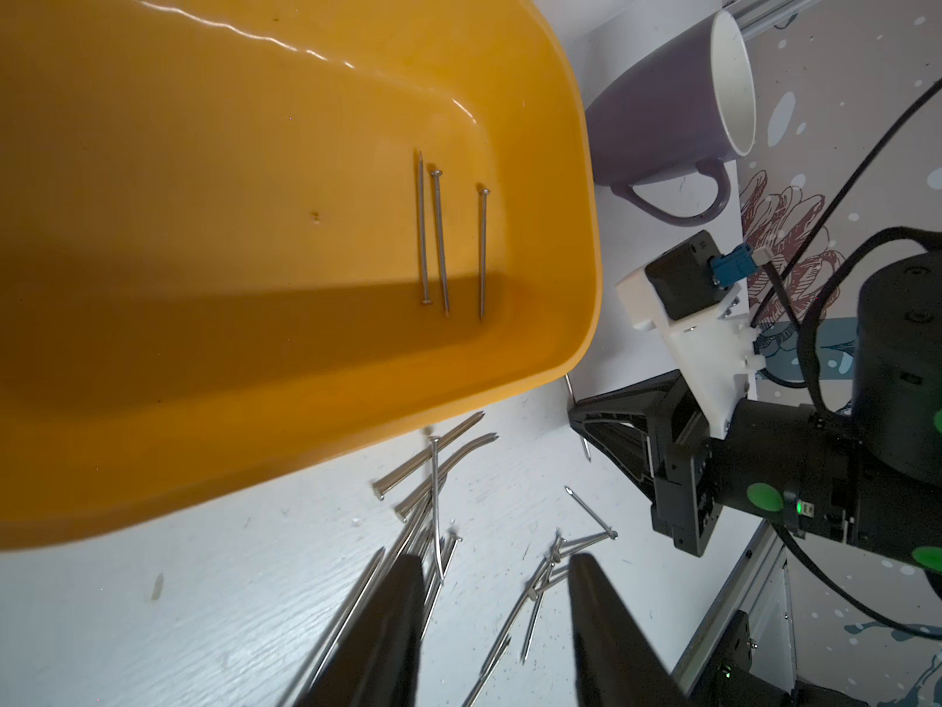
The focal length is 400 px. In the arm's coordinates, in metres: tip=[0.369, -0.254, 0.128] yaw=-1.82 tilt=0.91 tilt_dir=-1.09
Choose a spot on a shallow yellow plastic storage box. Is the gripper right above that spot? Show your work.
Shallow yellow plastic storage box: at (191, 334)
Where the gripper would land: (327, 484)
Offset right in the image ≈ -0.051 m
Offset up in the image ≈ 0.059 m
Image right, in the arm's axes = (cos(yaw), sin(yaw)) = (cos(-1.82), sin(-1.82)) = (-0.247, -0.969)
Image up, in the arm's axes = (-sin(yaw), cos(yaw)) = (0.969, -0.247)
Move = offset right × image right + offset up × image up = -0.051 × (-0.247, -0.969) + 0.059 × (0.969, -0.247) = (0.070, 0.035) m
Target = tip + move = (0.369, -0.254) + (0.070, 0.035) = (0.439, -0.219) m
Length of the move = √(0.070² + 0.035²) = 0.078 m
Lined up (within 0.02 m)? 0.078 ≥ 0.02, so no
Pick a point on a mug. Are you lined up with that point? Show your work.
Mug: at (669, 121)
Where the gripper would land: (327, 484)
Offset right in the image ≈ 0.176 m
Offset up in the image ≈ 0.196 m
Image right, in the arm's axes = (cos(yaw), sin(yaw)) = (cos(-1.82), sin(-1.82)) = (-0.247, -0.969)
Image up, in the arm's axes = (-sin(yaw), cos(yaw)) = (0.969, -0.247)
Move = offset right × image right + offset up × image up = 0.176 × (-0.247, -0.969) + 0.196 × (0.969, -0.247) = (0.146, -0.219) m
Target = tip + move = (0.369, -0.254) + (0.146, -0.219) = (0.515, -0.473) m
Length of the move = √(0.146² + (-0.219)²) = 0.263 m
Lined up (within 0.02 m)? 0.263 ≥ 0.02, so no
